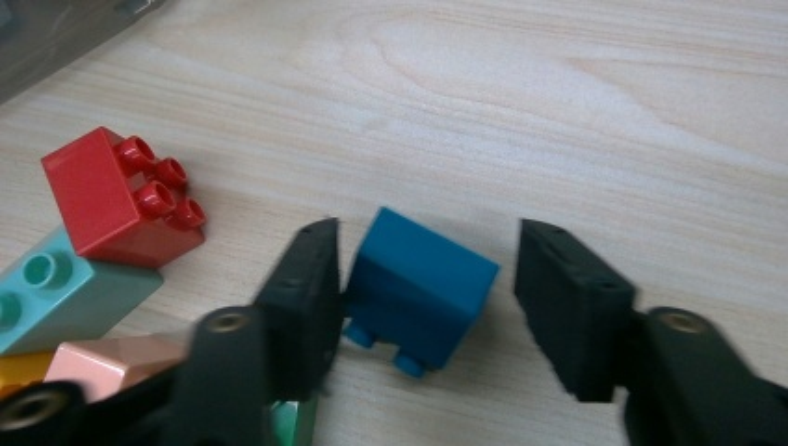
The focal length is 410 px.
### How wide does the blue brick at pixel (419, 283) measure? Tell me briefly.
My estimate is 2.7 centimeters.

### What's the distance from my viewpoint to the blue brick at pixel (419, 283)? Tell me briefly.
It's 8.5 centimeters away.

